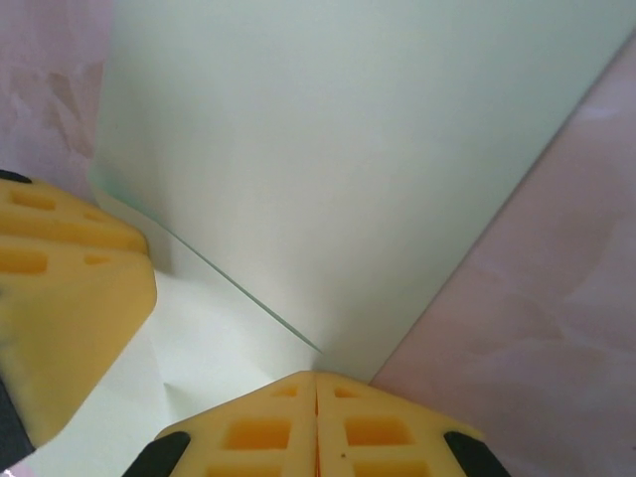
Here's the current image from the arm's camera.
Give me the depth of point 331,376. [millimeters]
85 millimeters from the camera.
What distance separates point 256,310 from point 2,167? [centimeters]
Roughly 11.0 centimeters.
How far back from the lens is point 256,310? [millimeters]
Somewhere near 93 millimeters.
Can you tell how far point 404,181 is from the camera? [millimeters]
68 millimeters, roughly.
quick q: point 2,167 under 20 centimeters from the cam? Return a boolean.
True
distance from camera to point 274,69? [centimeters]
Approximately 7.4 centimeters.
